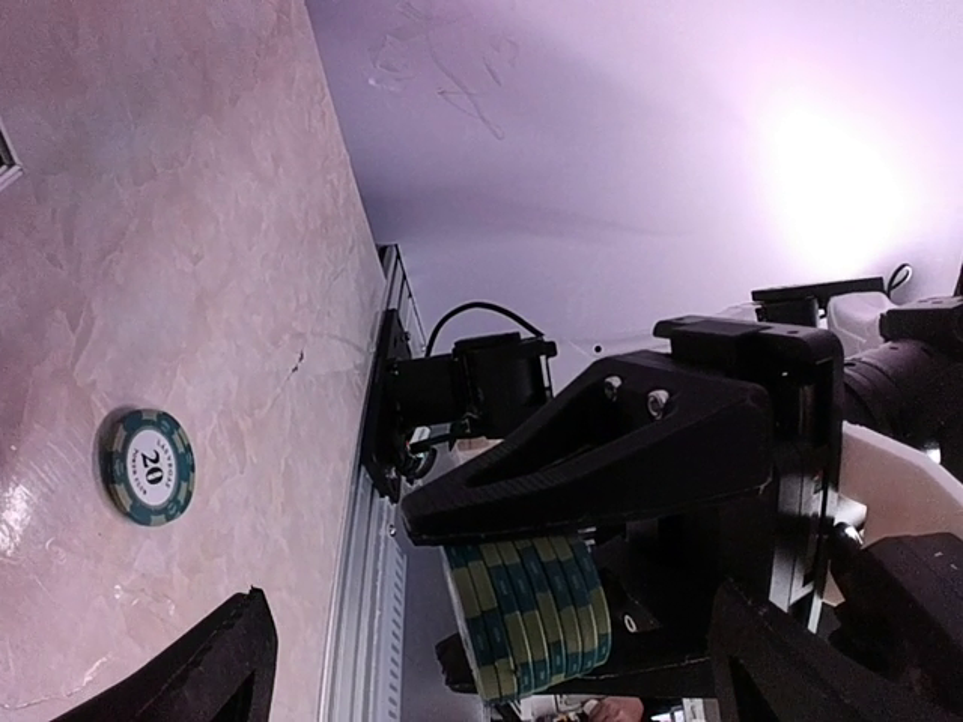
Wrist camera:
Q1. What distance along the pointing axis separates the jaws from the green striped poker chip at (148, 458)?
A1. 2.4 inches

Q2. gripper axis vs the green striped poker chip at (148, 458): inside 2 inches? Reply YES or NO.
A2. NO

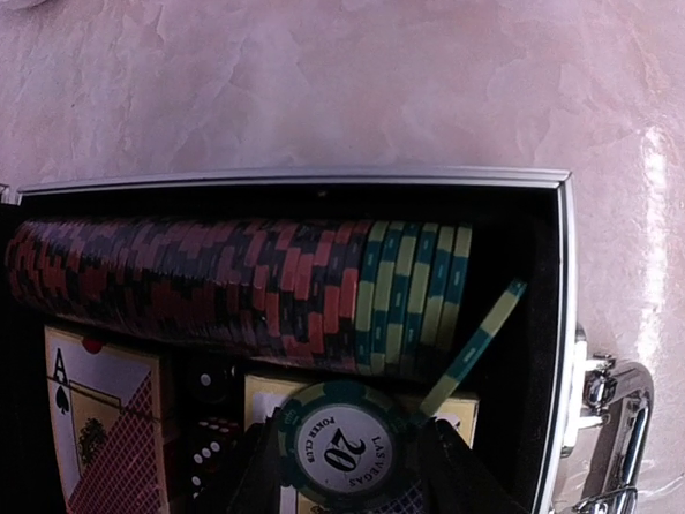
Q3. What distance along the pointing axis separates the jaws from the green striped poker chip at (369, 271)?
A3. 0.4 inches

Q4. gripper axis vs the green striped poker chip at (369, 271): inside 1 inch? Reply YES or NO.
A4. NO

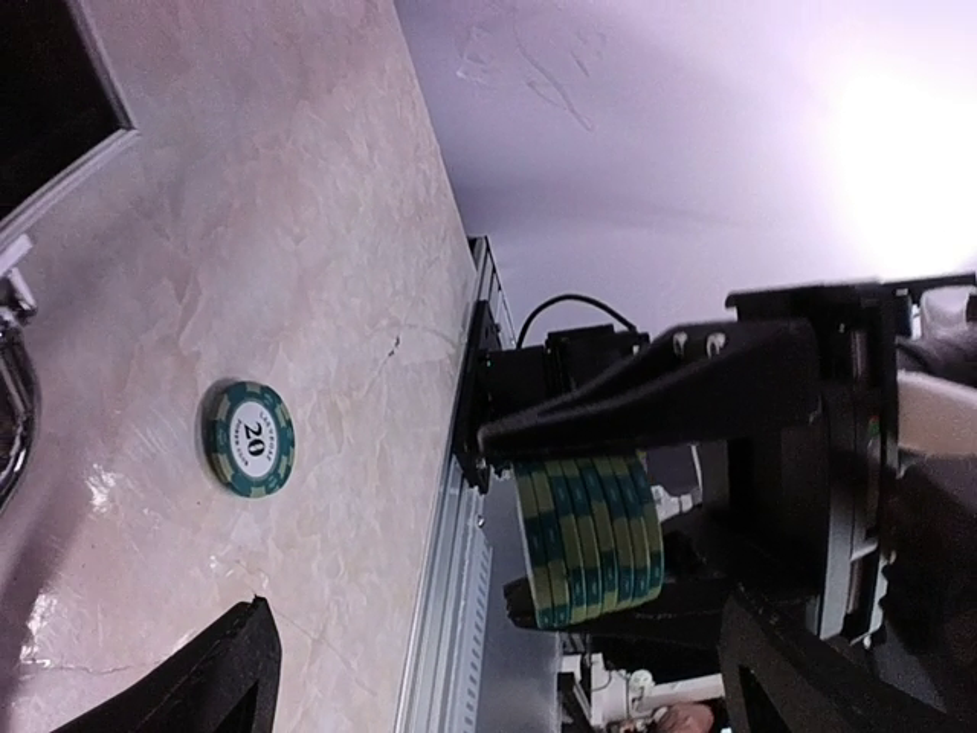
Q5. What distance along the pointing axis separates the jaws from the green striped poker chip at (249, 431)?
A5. 3.1 inches

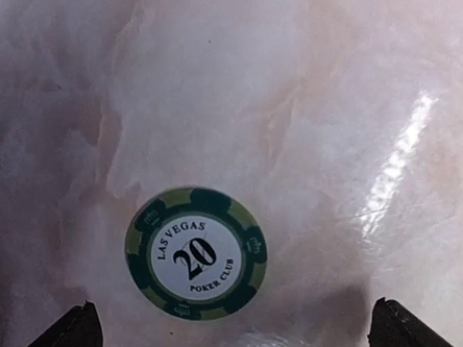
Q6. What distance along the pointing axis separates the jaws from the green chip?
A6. 0.6 inches

